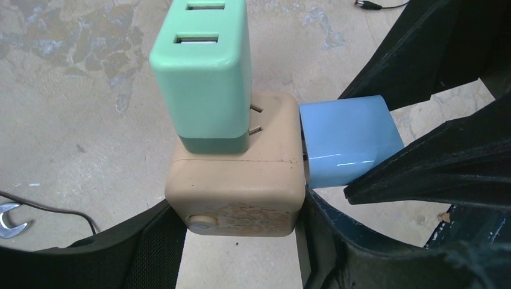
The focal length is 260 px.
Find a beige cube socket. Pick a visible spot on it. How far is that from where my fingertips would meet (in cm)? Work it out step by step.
Where the fingertips would meet: at (245, 189), depth ≈ 14.8 cm
Beige cube socket: at (235, 194), depth ≈ 9.6 cm
Forward = object depth - fingertip depth = 9.6 - 14.8 = -5.2 cm
Right of the fingertips ≈ -0.1 cm
Down from the fingertips ≈ -0.7 cm
Straight-line distance = sqrt(forward^2 + right^2 + down^2) = sqrt((-5.2)^2 + (-0.1)^2 + (-0.7)^2) = 5.2 cm
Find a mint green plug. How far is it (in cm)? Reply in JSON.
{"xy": [199, 57], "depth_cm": 6.8}
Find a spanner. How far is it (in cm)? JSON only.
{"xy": [15, 230], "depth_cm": 24.2}
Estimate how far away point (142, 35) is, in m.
0.272
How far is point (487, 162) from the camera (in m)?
0.086
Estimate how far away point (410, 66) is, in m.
0.118
